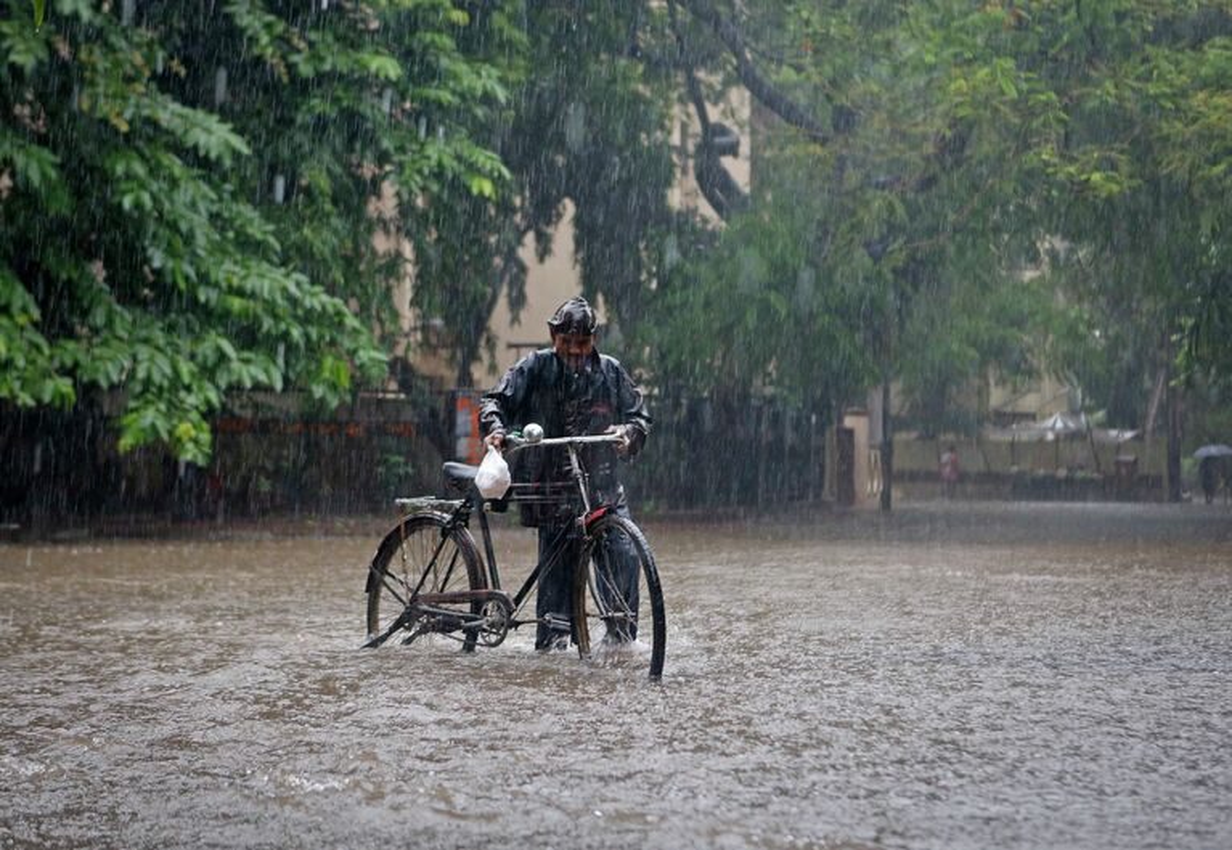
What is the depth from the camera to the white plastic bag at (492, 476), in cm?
839.8
